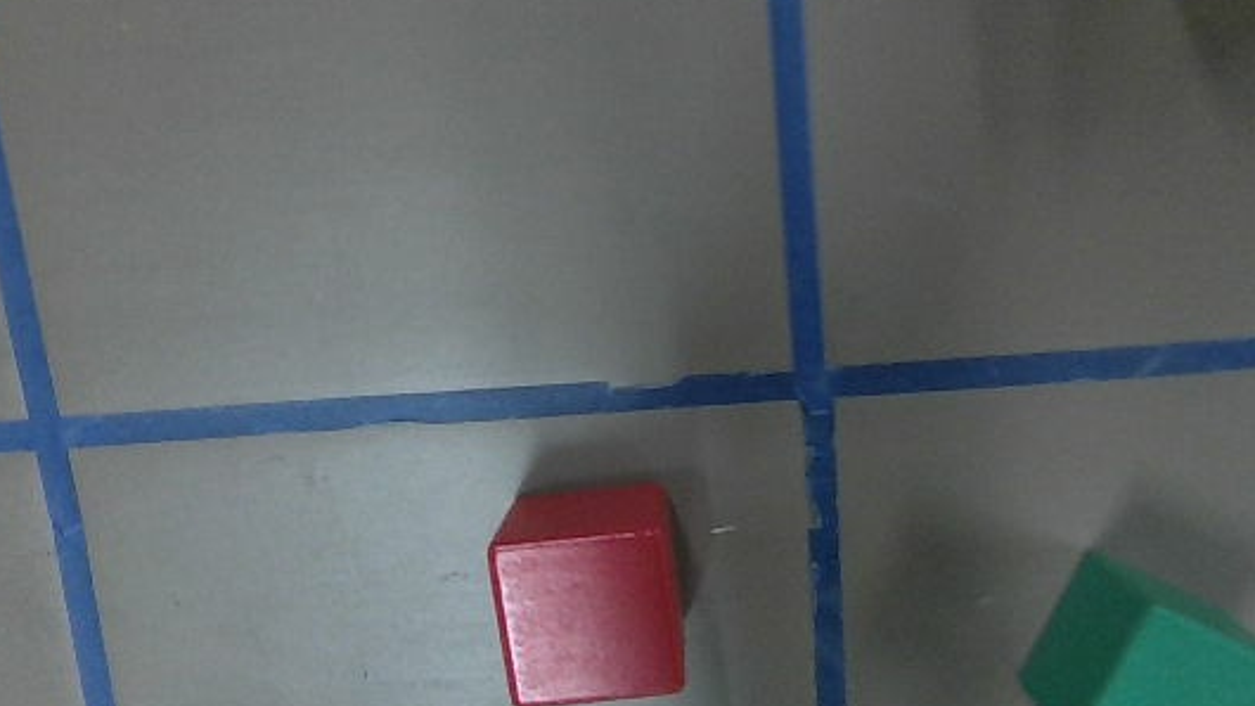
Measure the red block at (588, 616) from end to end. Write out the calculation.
Physical size ≈ 5.7 cm
Opposite edges: (576, 491), (597, 700)
Apparent size = √((597 − 576)² + (700 − 491)²) = 210 px
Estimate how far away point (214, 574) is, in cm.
30.7
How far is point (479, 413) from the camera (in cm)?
29.7
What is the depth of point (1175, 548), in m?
0.304
